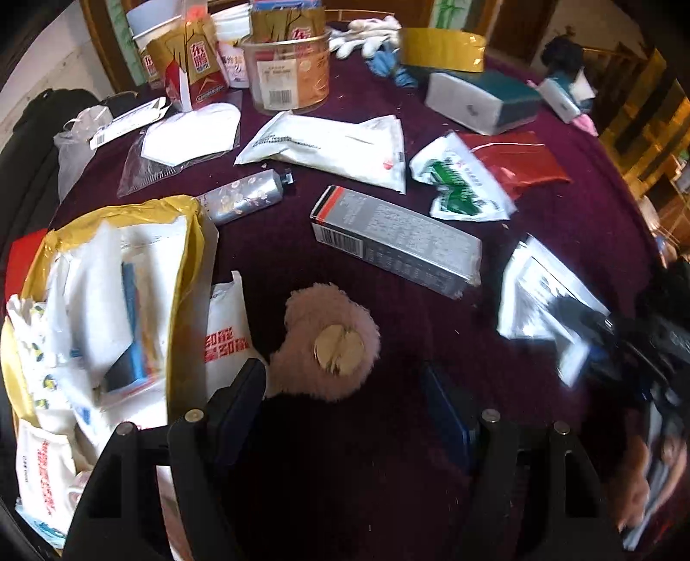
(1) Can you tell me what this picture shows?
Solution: A gripper's view of a dark purple cloth-covered table cluttered with packets, boxes, containers and a fluffy pink item, with a yellow-rimmed bag of packages on the left.
(2) distance camera point (290, 326)
(in mm) Tell me briefly.
Solution: 122 millimeters, roughly.
(3) Seen from the camera, which is farther off, point (455, 388) or the gray carton located at (396, 242)? Answer in a sentence.
Solution: I think the gray carton located at (396, 242).
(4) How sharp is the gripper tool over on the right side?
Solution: Dark and rather blurry
(5) For point (296, 218) and the pink fluffy puff located at (329, 340), whose distance to the camera is larger? Answer in a sentence.
Solution: I think point (296, 218).
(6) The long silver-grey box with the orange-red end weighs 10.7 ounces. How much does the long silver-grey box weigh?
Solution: 10.7 ounces
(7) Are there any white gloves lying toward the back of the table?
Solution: Yes, there are.
(8) Which has the larger depth value, the dark purple table located at (560, 206) or the yellow box located at (189, 242)? Tell me briefly.
Solution: Looks like the dark purple table.
